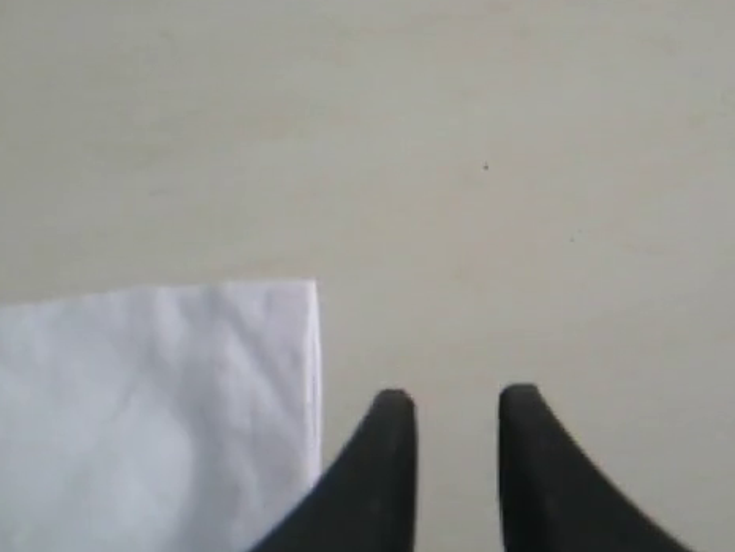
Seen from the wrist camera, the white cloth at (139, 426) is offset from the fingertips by 7 cm to the left.
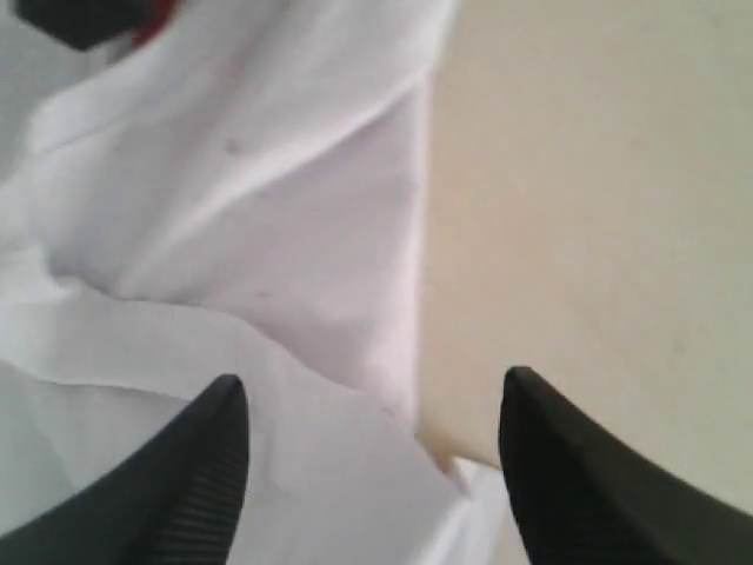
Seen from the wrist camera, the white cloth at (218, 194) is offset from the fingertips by 6 cm to the left.
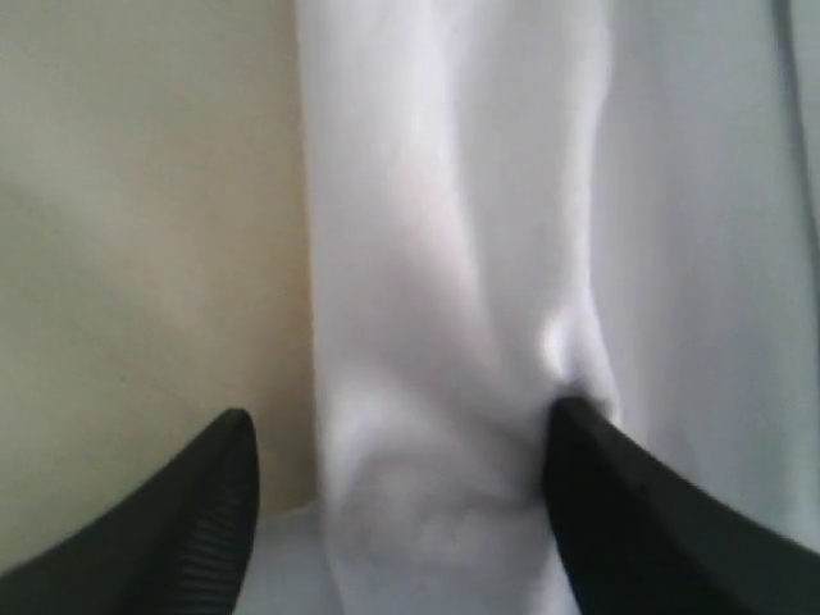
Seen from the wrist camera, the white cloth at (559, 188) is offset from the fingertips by 3 cm to the right.
